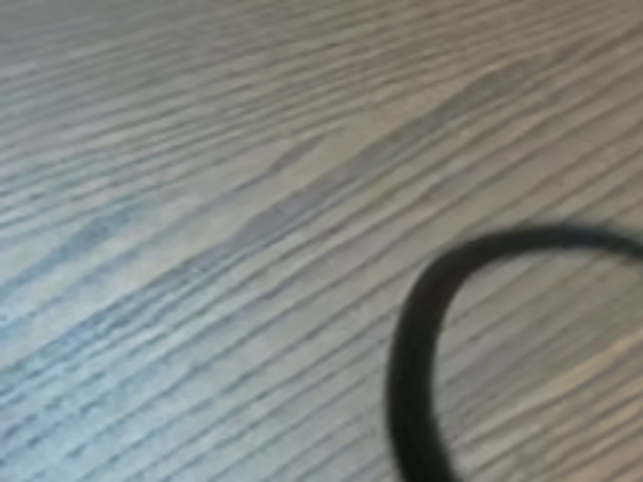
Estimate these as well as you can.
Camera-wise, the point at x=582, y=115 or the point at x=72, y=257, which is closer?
the point at x=72, y=257
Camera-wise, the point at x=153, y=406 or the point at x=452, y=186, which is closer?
the point at x=153, y=406
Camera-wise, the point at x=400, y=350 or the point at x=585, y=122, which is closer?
the point at x=400, y=350
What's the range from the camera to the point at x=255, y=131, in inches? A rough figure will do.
15 in
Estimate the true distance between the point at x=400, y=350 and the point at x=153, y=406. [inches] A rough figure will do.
3 in
